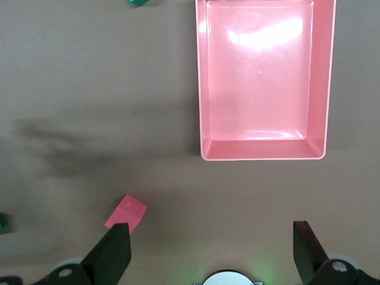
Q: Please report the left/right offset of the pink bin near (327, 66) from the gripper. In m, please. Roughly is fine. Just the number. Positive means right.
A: 0.19
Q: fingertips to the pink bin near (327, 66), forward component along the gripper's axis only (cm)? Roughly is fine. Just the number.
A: 36
